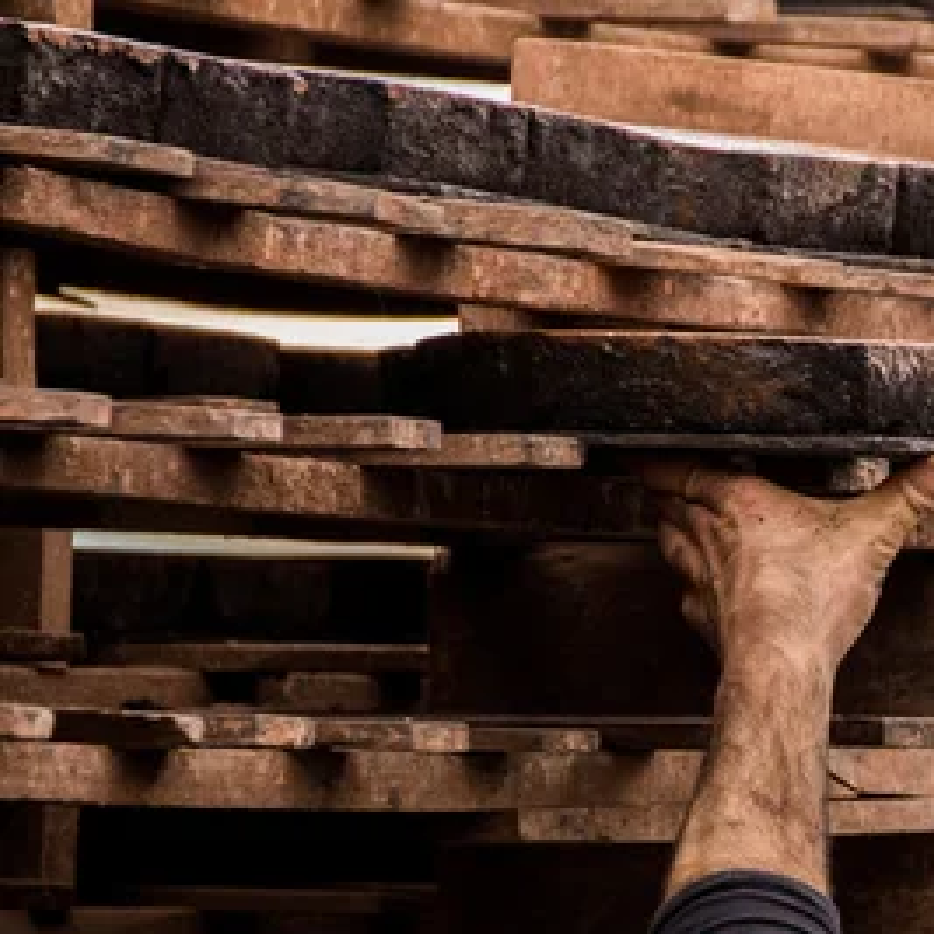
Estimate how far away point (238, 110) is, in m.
7.955
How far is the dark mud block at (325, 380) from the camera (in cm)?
980.7
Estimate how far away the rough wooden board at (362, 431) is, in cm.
781.8
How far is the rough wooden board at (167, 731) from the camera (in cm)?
779.1
